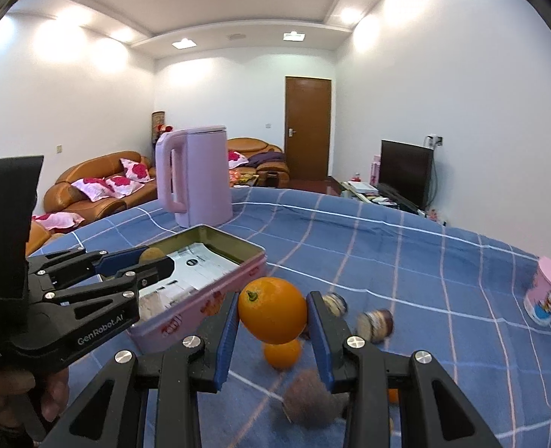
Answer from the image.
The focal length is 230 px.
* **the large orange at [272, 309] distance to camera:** 10 cm
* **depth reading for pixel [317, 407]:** 12 cm
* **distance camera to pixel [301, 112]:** 402 cm
